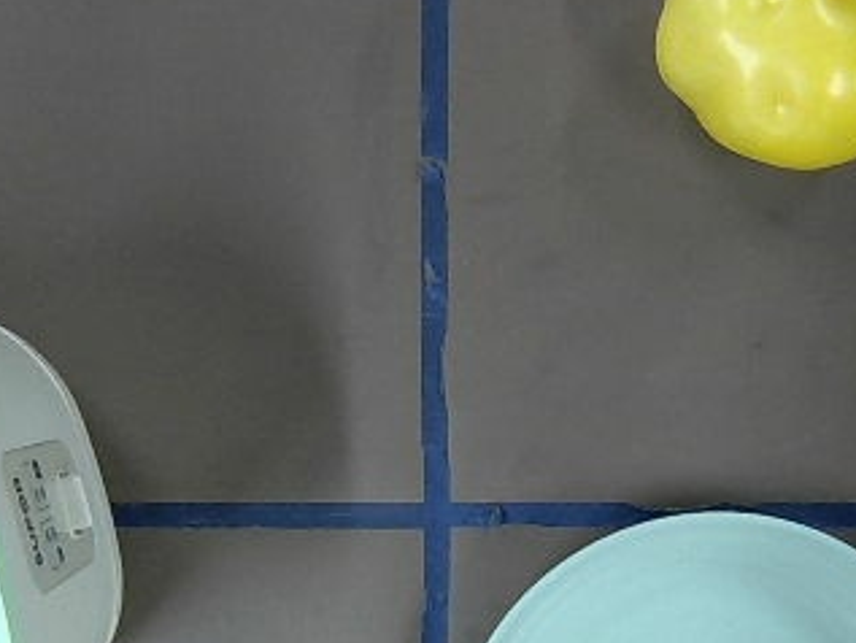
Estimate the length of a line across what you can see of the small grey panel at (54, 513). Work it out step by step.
Actual size ≈ 4.3 cm
Edges: (35, 443), (71, 573)
Apparent size = sqrt((71 - 35)^2 + (573 - 443)^2) = 135 px
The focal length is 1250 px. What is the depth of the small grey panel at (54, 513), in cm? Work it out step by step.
Depth = focal length * actual size / apparent size = 1250 * 4.3 / 135 = 39.8 cm
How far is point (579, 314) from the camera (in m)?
0.483
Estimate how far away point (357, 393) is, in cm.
48.5
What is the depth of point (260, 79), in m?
0.468
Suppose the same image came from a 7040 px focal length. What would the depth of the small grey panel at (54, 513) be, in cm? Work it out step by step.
Depth = focal length * actual size / apparent size = 7040 * 4.3 / 135 = 224.2 cm
